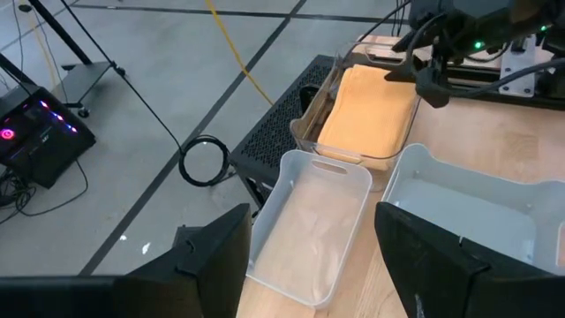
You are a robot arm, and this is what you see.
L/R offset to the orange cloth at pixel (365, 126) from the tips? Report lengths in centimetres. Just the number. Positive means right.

12.8

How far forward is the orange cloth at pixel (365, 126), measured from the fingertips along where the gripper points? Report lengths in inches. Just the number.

15.3

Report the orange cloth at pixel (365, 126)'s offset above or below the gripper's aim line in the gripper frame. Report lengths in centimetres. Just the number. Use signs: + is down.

5.6

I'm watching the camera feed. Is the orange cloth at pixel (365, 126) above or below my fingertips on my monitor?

above

